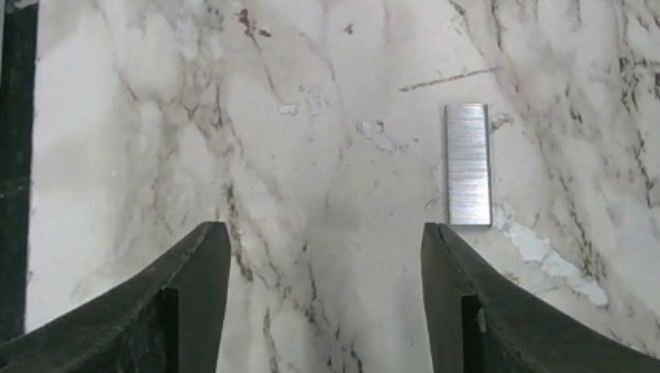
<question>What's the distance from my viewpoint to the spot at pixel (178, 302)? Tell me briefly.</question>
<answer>105 millimetres.</answer>
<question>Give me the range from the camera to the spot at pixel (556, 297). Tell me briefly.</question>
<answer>Roughly 190 millimetres.</answer>
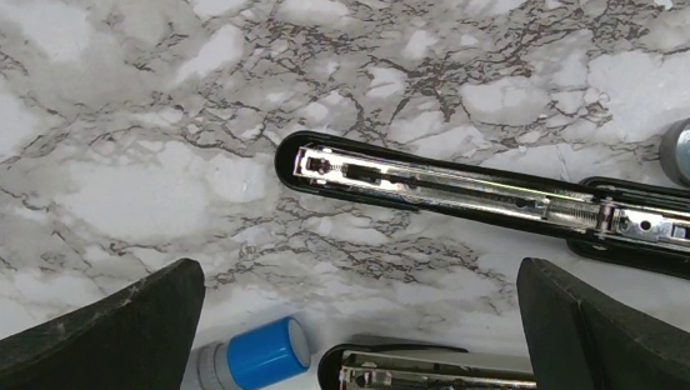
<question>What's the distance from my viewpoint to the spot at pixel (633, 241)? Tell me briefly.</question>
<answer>212 millimetres.</answer>
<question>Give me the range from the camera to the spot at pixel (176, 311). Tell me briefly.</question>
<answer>Roughly 133 millimetres.</answer>
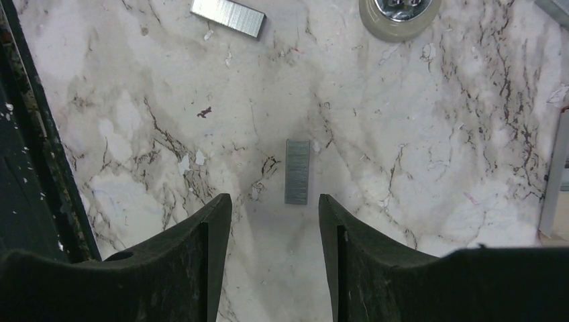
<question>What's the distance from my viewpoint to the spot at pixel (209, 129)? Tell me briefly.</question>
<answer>165 millimetres.</answer>
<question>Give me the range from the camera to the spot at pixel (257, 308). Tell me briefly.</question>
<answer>Roughly 188 millimetres.</answer>
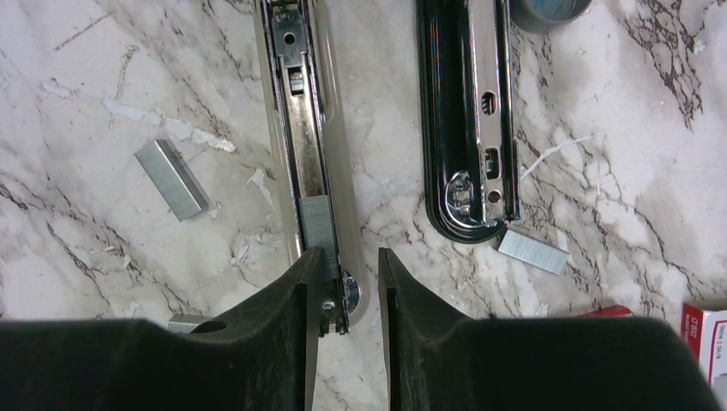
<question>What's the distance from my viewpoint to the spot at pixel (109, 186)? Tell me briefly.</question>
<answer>172 millimetres.</answer>
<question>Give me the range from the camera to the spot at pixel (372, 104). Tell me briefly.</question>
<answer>Roughly 171 millimetres.</answer>
